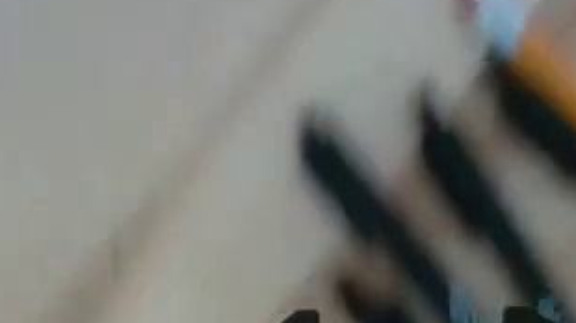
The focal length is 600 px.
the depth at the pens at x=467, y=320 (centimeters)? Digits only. 15.2
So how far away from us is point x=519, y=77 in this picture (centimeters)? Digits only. 15.2
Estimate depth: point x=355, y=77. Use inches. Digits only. 6.2
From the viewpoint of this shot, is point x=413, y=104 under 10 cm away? No.
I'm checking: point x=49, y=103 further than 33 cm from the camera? No.
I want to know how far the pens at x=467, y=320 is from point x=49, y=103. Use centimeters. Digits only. 12.4
